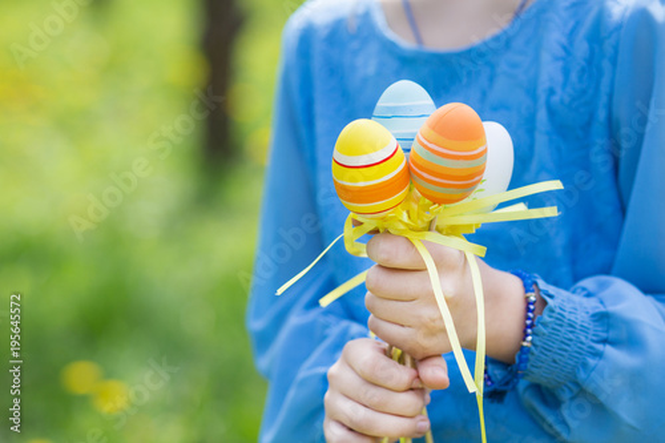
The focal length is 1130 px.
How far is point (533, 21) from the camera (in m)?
0.743
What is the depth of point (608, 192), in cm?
73.2
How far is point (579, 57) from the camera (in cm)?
72.5
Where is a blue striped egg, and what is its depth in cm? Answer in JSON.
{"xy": [403, 111], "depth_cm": 61.7}
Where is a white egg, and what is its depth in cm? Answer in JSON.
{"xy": [495, 162], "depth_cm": 62.5}
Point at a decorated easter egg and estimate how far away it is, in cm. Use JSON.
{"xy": [448, 154], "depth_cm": 58.0}
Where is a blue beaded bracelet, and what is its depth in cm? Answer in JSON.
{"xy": [524, 347], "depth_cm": 67.7}
